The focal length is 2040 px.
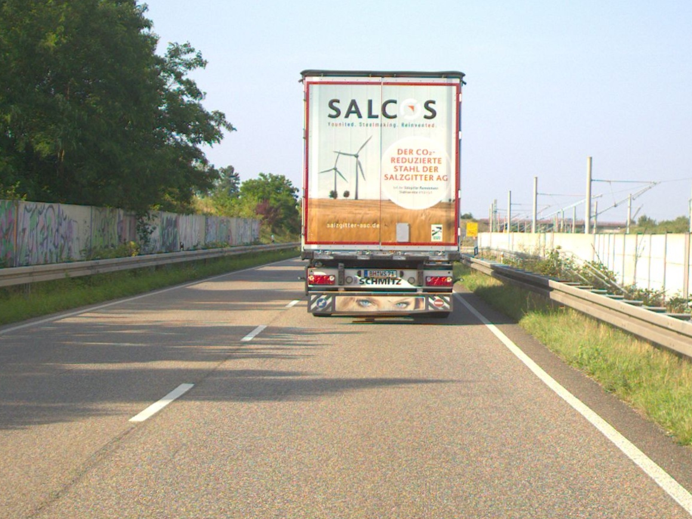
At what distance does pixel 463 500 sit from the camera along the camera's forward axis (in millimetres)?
11534

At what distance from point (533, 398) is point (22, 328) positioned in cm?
1261

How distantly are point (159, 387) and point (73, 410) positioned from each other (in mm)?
2609

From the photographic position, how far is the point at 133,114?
2610 inches

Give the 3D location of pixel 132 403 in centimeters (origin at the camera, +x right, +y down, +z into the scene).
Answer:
(-185, 124, 1776)

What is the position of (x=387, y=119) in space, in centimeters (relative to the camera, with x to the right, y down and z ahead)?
(65, -217, 3189)

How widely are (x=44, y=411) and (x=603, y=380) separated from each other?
650cm

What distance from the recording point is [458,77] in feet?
105

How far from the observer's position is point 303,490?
11.9 meters

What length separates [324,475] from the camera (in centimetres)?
1264

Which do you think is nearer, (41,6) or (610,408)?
(610,408)

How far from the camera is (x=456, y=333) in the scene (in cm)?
2957

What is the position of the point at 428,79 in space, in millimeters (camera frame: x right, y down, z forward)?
(1290, -2783, 31835)

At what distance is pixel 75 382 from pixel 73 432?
518cm

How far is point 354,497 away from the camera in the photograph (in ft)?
38.4

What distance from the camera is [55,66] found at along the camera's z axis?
195 ft

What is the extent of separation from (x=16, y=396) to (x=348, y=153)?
46.4 ft

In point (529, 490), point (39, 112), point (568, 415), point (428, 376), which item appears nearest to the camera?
point (529, 490)

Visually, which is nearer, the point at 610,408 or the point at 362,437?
the point at 362,437

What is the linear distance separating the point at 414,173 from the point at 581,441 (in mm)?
17314

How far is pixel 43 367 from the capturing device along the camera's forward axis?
22324 millimetres

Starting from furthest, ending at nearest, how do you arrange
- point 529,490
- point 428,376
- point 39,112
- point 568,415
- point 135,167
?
point 135,167 → point 39,112 → point 428,376 → point 568,415 → point 529,490

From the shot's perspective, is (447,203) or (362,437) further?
(447,203)
